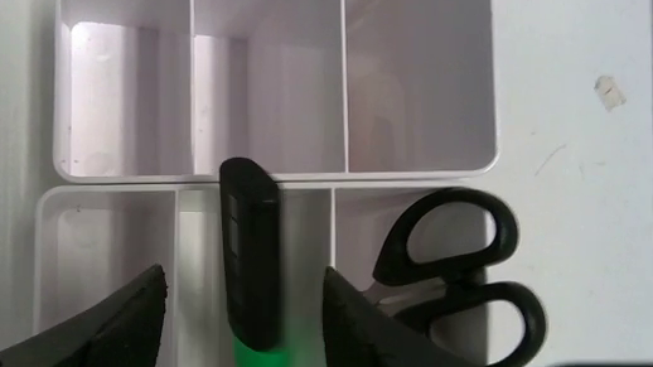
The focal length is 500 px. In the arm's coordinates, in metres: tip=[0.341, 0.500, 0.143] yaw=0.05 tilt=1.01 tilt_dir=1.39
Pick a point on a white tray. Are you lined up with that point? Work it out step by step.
White tray: pixel (489, 64)
Going straight down, the gripper lands at: (233, 277)
Error right in the image ≈ 0.084 m
Error up in the image ≈ 0.073 m
Image right, in the arm's axes = (cos(yaw), sin(yaw)) = (cos(0.05), sin(0.05)) = (0.999, 0.050)
Image up, in the arm's axes = (-sin(yaw), cos(yaw)) = (-0.050, 0.999)
Move = error right · image right + error up · image up = 0.084 · (0.999, 0.050) + 0.073 · (-0.050, 0.999) = (0.080, 0.077) m
Goal = tip + move = (0.341, 0.500) + (0.080, 0.077) = (0.421, 0.577) m
Length of the move = √(0.080² + 0.077²) = 0.111 m
Lined up (within 0.02 m)? 0.111 ≥ 0.02, so no
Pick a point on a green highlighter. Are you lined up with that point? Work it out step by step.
Green highlighter: pixel (252, 254)
Going straight down, the gripper lands at: (233, 277)
Error right in the image ≈ 0.004 m
Error up in the image ≈ 0.008 m
Image right, in the arm's axes = (cos(yaw), sin(yaw)) = (cos(0.05), sin(0.05)) = (0.999, 0.050)
Image up, in the arm's axes = (-sin(yaw), cos(yaw)) = (-0.050, 0.999)
Move = error right · image right + error up · image up = 0.004 · (0.999, 0.050) + 0.008 · (-0.050, 0.999) = (0.004, 0.008) m
Goal = tip + move = (0.341, 0.500) + (0.004, 0.008) = (0.345, 0.508) m
Length of the move = √(0.004² + 0.008²) = 0.009 m
Lined up (within 0.02 m)? 0.009 < 0.02, so yes
